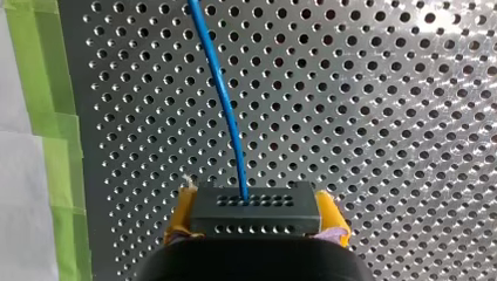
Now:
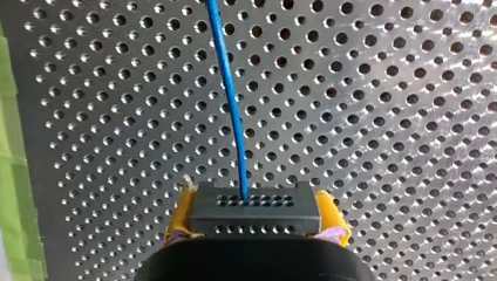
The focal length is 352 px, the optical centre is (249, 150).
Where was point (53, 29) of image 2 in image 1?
[117, 109]
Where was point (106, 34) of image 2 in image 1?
[158, 111]
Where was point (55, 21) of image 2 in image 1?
[119, 103]
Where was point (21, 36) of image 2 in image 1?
[91, 114]
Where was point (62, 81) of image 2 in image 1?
[121, 147]
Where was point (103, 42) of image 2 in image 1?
[156, 117]
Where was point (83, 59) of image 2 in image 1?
[139, 130]
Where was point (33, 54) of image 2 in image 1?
[99, 127]
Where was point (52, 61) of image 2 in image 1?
[114, 132]
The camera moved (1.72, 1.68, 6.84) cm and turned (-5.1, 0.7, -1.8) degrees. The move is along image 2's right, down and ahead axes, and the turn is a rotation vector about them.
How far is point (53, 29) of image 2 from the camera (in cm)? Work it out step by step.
Same point in image 1: (117, 109)
Lens distortion: small
Without the rotation = (117, 109) rotated by (5.1, -0.7, 1.8) degrees = (112, 72)
Disparity in x = 112 - 53 = 59 px
Pixels from centre = 112 - 249 = -137 px
Depth = (focal length * move right - pixels from centre * move ahead) / disparity = (352 * 1.72 - (-137) * 6.84) / 59 = (605.44 - (-937.08)) / 59 = 1542.52 / 59 = 26.1 cm
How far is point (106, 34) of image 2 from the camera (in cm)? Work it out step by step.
Same point in image 1: (158, 111)
Lens distortion: small
Without the rotation = (158, 111) rotated by (5.1, -0.7, 1.8) degrees = (154, 76)
Disparity in x = 154 - 106 = 48 px
Pixels from centre = 154 - 249 = -95 px
Depth = (focal length * move right - pixels from centre * move ahead) / disparity = (352 * 1.72 - (-95) * 6.84) / 48 = (605.44 - (-649.8)) / 48 = 1255.24 / 48 = 26.2 cm
